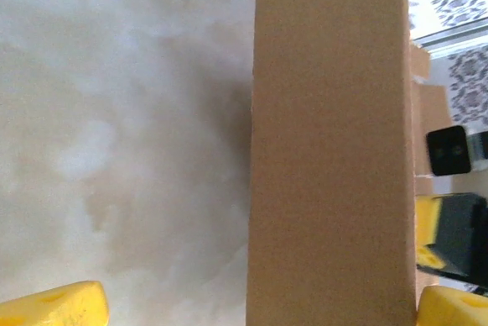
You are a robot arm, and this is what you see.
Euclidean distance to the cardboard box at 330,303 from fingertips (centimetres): 2.0
